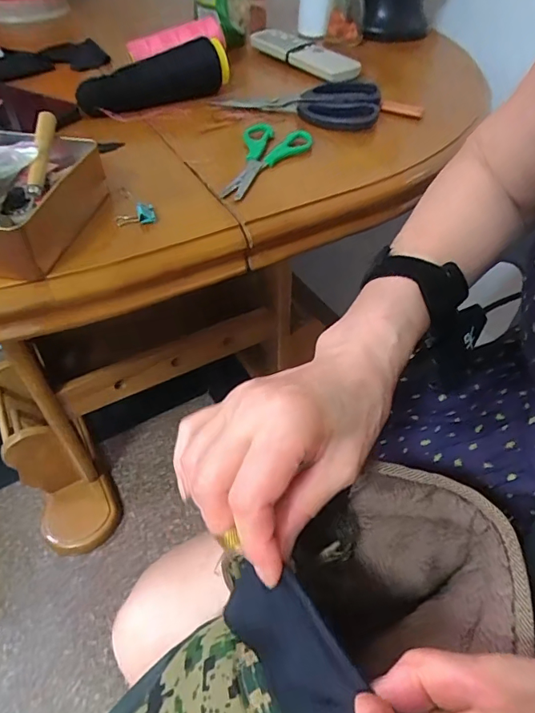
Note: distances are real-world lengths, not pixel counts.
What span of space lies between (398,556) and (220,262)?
0.24 metres

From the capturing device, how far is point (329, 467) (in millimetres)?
247

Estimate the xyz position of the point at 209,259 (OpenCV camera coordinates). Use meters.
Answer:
(-0.044, -0.073, 0.358)

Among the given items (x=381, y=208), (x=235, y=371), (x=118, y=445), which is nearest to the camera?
(x=381, y=208)

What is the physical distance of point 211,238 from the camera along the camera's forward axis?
1.164ft

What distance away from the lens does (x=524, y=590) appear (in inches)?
8.76

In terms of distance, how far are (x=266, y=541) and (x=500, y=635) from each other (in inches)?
4.50

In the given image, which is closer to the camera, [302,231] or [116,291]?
[116,291]

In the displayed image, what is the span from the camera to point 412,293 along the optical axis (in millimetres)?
302

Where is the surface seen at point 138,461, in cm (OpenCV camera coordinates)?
(-28.2, 23.0, 104.4)

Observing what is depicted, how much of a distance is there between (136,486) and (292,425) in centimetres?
87.1

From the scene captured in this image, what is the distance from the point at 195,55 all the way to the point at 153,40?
54 mm

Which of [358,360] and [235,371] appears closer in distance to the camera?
[358,360]

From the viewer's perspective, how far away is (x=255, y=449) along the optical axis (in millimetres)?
225

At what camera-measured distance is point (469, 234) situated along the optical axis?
0.33 m

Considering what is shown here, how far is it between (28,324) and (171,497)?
739 millimetres

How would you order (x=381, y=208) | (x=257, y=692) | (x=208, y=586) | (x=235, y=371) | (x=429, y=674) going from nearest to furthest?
(x=429, y=674) < (x=257, y=692) < (x=208, y=586) < (x=381, y=208) < (x=235, y=371)

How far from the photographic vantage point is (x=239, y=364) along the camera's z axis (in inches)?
47.09

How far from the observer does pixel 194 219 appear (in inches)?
15.73

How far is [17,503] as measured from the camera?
3.206 feet

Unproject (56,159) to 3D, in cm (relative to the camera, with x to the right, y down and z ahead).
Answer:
(-16.9, -15.8, 38.1)

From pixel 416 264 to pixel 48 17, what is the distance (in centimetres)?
65.6

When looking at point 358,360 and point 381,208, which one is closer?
point 358,360
